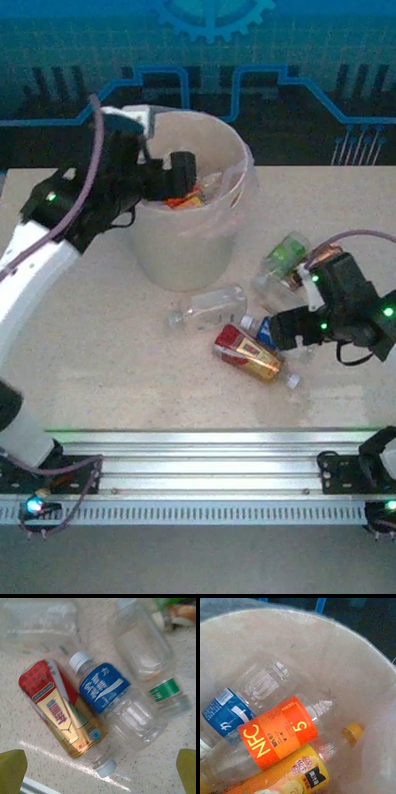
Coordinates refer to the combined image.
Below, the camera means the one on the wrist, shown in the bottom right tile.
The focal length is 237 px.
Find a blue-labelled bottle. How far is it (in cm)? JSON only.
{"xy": [225, 717], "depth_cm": 28.2}
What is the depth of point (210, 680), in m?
0.291
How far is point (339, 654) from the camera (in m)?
0.313
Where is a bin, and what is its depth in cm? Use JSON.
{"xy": [379, 676], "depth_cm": 28.0}
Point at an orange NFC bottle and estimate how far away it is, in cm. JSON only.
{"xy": [279, 734], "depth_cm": 25.6}
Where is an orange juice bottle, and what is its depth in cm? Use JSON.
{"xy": [271, 793], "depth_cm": 25.8}
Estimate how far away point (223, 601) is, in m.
0.253
